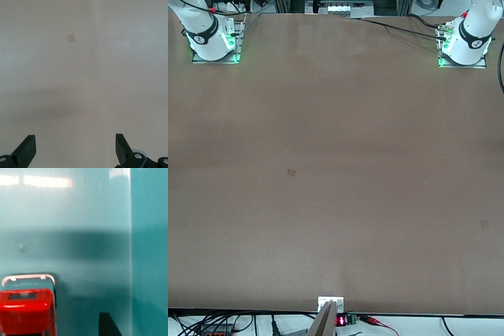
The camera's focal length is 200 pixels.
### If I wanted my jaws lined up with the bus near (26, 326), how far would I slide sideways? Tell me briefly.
Maybe 0.4 inches to the left.

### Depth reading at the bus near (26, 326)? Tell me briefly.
Looks like 6.0 inches.

